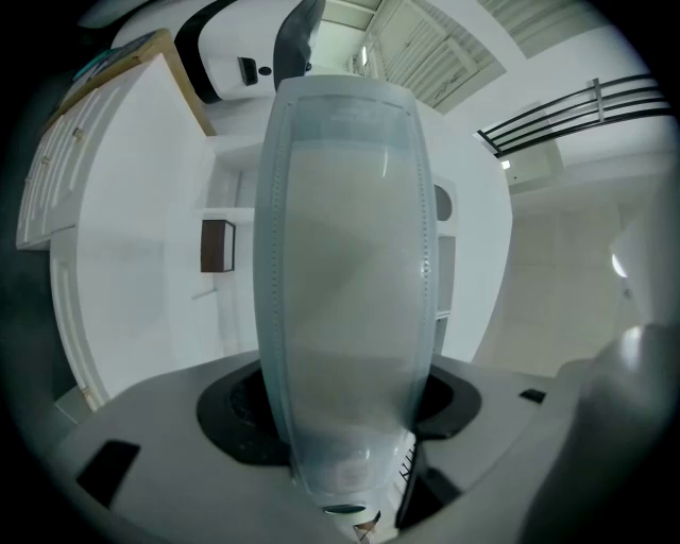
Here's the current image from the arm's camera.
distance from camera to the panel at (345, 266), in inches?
around 2.6 in
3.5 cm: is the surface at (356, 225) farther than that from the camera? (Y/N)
Y
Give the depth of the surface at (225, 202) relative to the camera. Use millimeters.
around 614 mm
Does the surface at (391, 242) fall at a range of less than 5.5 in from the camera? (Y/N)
Y
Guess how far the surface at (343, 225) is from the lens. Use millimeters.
around 66 mm
